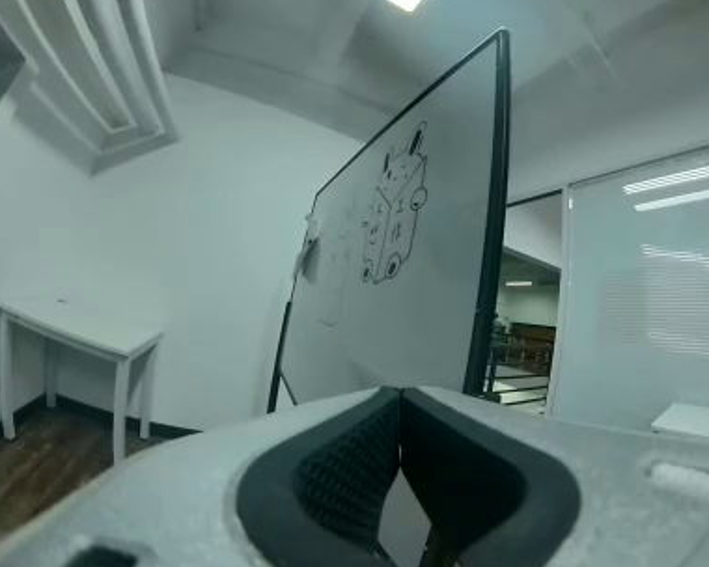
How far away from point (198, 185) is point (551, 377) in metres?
2.897

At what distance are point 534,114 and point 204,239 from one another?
3217 mm

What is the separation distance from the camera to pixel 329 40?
196.7 centimetres

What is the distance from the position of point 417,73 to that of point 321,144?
1379 mm

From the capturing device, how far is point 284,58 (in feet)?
6.932

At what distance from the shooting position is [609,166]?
4.859ft

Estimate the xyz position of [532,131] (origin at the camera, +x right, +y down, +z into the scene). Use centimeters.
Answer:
(176.5, -152.2, 222.4)

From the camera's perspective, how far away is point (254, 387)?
199.5cm

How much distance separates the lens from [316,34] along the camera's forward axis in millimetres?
2058

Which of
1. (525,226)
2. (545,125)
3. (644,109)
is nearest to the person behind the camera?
(644,109)

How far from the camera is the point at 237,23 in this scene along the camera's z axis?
6.333ft

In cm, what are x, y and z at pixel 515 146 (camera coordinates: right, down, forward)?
(165.6, -142.1, 240.7)

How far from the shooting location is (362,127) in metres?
2.381

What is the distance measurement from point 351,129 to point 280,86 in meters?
0.746

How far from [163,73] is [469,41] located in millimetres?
2618

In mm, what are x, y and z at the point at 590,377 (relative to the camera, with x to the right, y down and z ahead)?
(1550, 685, 1474)

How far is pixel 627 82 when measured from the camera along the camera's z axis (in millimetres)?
1287

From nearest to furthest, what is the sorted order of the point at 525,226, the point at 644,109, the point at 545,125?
1. the point at 644,109
2. the point at 545,125
3. the point at 525,226

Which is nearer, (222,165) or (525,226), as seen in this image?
(222,165)

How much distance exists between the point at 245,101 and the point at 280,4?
3.164ft

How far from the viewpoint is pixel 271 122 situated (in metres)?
2.005

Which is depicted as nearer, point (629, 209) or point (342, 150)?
point (629, 209)

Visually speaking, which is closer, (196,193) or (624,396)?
(624,396)
